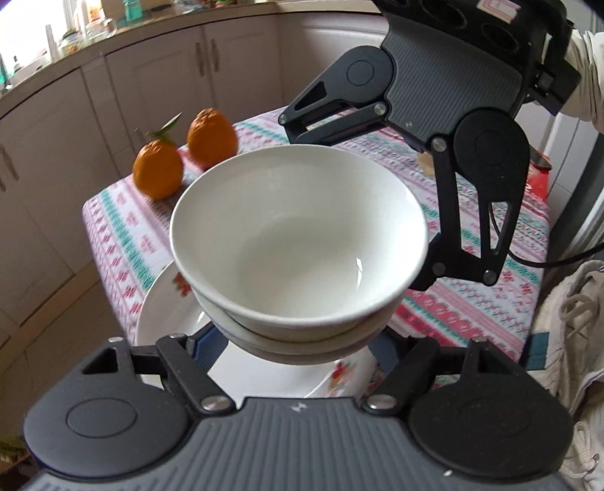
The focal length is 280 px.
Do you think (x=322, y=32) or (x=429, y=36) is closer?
(x=429, y=36)

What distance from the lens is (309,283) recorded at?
0.472ft

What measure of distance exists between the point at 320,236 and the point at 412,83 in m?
0.101

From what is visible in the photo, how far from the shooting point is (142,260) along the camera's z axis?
0.292m

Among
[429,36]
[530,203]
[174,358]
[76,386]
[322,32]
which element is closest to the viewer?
[76,386]

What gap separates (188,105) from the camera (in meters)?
0.912

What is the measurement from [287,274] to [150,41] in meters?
1.001

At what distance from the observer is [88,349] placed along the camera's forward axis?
30.66 inches

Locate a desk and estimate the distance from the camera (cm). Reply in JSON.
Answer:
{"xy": [471, 302], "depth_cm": 23.8}

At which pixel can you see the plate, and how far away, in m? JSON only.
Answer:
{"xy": [264, 373], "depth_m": 0.200}

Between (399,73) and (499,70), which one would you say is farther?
(399,73)

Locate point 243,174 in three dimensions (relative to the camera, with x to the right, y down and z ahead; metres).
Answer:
(-0.030, -0.042, 0.145)

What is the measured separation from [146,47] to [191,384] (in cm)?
104.2

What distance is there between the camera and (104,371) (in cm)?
7.3

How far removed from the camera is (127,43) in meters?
0.573

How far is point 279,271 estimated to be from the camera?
14.7 centimetres

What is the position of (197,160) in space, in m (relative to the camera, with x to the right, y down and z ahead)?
(-0.152, -0.140, 0.387)

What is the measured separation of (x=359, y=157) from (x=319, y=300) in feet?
0.252

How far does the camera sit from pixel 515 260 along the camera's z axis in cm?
26.9
